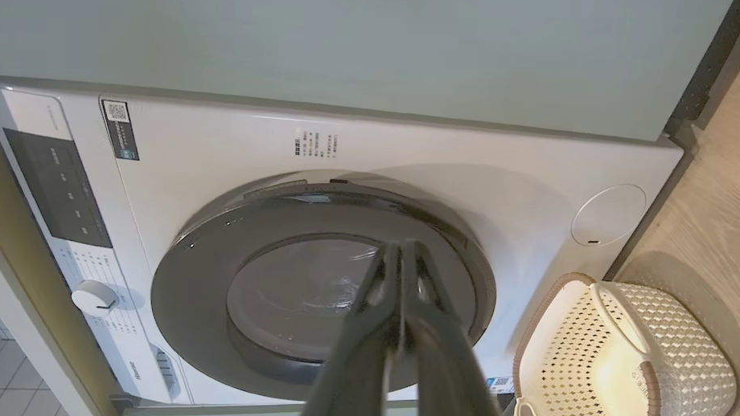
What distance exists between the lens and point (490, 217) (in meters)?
0.526

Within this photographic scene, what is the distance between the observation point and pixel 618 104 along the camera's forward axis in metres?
0.434

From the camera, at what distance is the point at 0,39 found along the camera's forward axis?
35.0 cm

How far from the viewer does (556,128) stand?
0.448 metres

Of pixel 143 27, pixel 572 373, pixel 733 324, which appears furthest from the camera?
pixel 572 373

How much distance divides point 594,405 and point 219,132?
706mm

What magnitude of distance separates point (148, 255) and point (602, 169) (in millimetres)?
596

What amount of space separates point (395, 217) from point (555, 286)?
11.71 inches

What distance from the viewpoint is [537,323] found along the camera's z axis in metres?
0.625

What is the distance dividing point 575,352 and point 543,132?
41.2 centimetres

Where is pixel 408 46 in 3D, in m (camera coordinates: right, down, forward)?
(0.038, -0.160, 0.387)

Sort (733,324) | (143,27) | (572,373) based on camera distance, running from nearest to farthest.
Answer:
(143,27) → (733,324) → (572,373)

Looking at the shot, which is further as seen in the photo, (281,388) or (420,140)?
(281,388)

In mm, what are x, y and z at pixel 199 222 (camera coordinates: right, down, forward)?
(-198, 17, 478)

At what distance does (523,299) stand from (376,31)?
19.10 inches

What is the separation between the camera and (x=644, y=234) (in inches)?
22.71

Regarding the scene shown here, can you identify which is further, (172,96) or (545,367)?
(545,367)

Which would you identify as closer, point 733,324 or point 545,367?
point 733,324

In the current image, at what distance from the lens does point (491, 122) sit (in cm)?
44.3

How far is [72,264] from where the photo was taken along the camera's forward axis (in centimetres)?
52.2

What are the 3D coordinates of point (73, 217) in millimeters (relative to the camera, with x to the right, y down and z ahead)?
(-342, 11, 476)

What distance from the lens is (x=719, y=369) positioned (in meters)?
0.409

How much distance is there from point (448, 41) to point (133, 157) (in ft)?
1.150
